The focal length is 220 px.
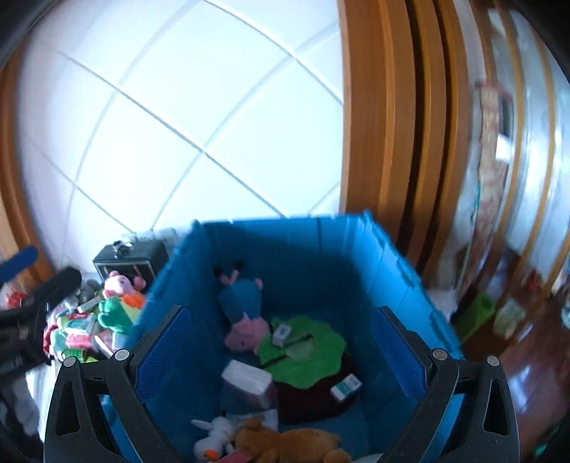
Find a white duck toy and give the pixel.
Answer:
[213, 437]

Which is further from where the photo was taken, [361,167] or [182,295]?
[361,167]

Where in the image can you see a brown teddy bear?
(285,441)

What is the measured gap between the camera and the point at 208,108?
0.57m

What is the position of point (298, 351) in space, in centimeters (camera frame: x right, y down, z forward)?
(3.9, 25.8, 47.1)

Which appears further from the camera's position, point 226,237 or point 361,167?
point 361,167

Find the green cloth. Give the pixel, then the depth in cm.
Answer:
(306,353), 46.6 cm

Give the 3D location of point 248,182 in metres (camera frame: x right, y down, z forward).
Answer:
(-0.114, -0.204, 0.727)

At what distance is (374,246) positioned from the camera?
40.3cm

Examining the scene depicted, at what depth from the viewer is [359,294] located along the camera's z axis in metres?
0.47

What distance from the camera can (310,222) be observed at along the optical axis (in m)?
0.50

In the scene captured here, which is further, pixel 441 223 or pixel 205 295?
pixel 441 223

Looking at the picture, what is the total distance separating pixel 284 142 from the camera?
675 millimetres

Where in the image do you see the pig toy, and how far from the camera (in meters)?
(242, 313), 0.483 meters

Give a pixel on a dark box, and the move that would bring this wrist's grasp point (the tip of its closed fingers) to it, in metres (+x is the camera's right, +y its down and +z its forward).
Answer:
(131, 263), offset (-0.483, 0.033, 0.452)

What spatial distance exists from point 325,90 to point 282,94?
0.480 feet

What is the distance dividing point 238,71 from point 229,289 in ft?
2.12

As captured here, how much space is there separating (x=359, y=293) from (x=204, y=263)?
36.1cm

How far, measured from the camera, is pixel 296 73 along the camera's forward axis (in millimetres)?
554

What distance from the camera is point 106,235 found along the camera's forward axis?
705 mm

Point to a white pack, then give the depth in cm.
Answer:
[249,381], 34.1 cm

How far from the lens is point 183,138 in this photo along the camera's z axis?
1.995 feet

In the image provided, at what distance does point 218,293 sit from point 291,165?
47.7cm
